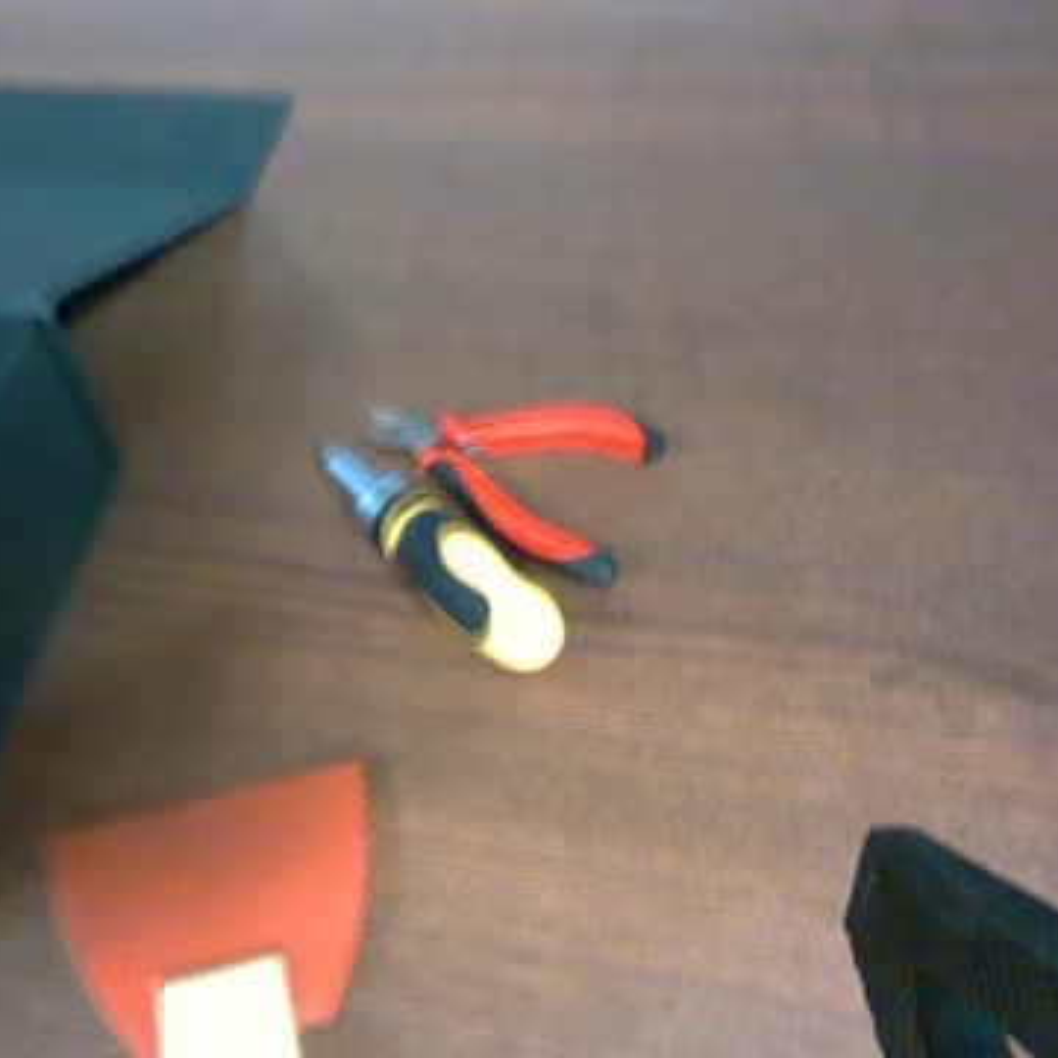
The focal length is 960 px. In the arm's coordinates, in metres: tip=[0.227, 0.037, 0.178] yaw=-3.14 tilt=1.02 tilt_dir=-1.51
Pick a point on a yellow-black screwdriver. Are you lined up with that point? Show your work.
Yellow-black screwdriver: pixel (501, 606)
Spot straight below the gripper: (453, 1056)
Offset right in the image ≈ 0.018 m
Offset up in the image ≈ 0.119 m
Image right, in the arm's axes = (cos(yaw), sin(yaw)) = (cos(-3.14), sin(-3.14)) = (-1.000, -0.002)
Image up, in the arm's axes = (-sin(yaw), cos(yaw)) = (0.002, -1.000)
Move = offset right × image right + offset up × image up = 0.018 × (-1.000, -0.002) + 0.119 × (0.002, -1.000) = (-0.018, -0.119) m
Target = tip + move = (0.227, 0.037) + (-0.018, -0.119) = (0.209, -0.082) m
Distance to move = √((-0.018)² + (-0.119)²) = 0.120 m
Lined up (within 0.02 m)? 0.120 ≥ 0.02, so no
